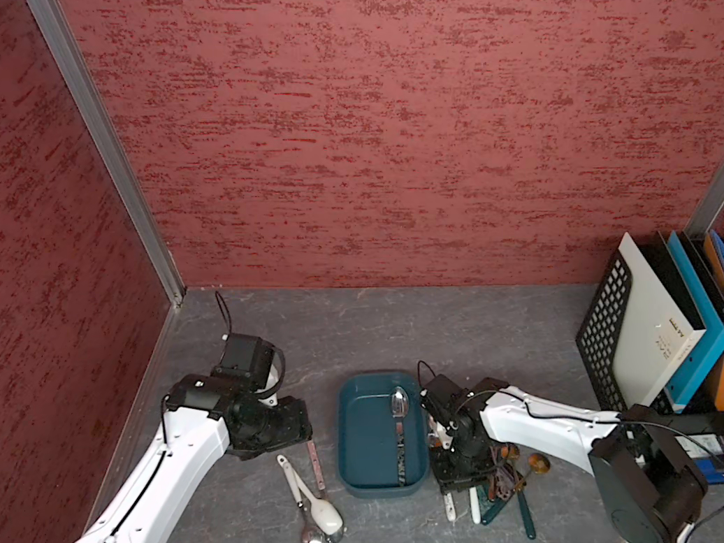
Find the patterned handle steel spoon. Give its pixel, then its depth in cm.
(399, 402), 100.5 cm
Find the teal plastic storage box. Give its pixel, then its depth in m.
(366, 442), 0.964 m
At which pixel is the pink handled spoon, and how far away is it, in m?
(314, 539), 0.863 m
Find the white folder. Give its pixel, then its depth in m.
(656, 333), 0.829 m
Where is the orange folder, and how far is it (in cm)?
(720, 382), 87.2 cm
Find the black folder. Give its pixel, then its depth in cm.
(655, 242), 88.9 cm
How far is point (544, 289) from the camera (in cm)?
123.8
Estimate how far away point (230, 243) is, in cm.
116.3
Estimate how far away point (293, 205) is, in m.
1.08
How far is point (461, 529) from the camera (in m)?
0.88
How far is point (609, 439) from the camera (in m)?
0.53
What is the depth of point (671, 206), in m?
1.09
